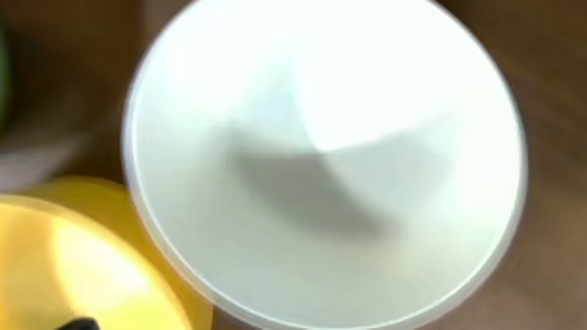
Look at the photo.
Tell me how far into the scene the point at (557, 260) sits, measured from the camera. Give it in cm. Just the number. 22.8
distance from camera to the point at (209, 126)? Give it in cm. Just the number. 22.6
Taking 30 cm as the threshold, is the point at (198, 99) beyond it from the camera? No
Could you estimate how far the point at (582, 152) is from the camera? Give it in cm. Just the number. 21.0
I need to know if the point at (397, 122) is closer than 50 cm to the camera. Yes
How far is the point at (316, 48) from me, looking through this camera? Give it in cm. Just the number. 21.2
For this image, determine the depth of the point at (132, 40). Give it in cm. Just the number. 23.8
